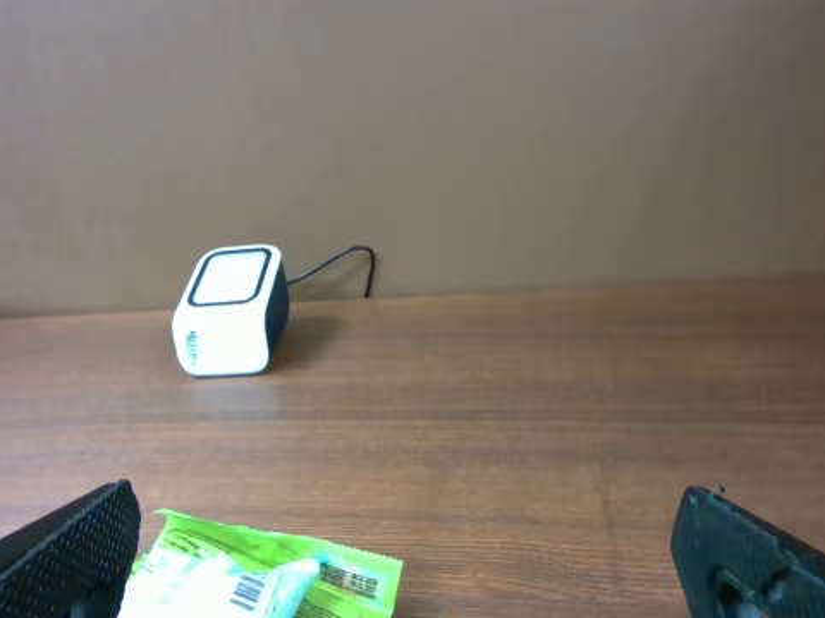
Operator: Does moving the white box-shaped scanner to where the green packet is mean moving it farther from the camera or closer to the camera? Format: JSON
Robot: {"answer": "closer"}
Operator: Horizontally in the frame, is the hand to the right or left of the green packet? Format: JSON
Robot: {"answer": "right"}
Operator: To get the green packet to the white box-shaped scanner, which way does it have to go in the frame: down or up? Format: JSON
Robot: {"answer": "up"}
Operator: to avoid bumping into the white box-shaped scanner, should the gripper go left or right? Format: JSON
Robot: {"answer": "right"}
